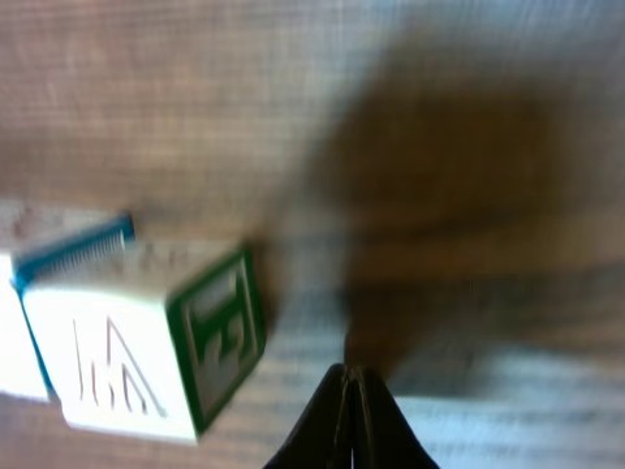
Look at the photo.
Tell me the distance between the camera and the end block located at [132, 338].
~7.4 centimetres.

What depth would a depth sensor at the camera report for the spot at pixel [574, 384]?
~8.2 centimetres.

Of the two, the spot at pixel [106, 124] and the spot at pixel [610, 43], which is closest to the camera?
The spot at pixel [610, 43].

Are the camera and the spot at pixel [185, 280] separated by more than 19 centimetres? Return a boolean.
False

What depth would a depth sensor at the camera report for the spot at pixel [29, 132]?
~10.5 centimetres.

